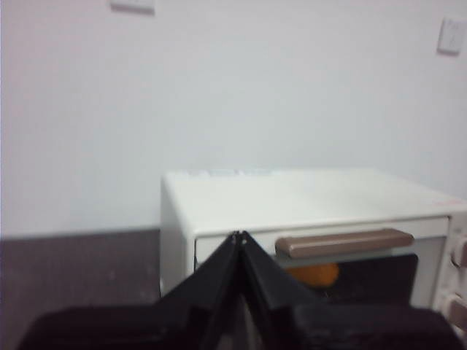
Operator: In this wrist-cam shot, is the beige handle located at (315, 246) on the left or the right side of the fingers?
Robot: right
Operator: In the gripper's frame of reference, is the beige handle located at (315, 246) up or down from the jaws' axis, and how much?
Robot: down 8.7 centimetres
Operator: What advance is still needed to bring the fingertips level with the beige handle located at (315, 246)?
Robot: 14.3 centimetres
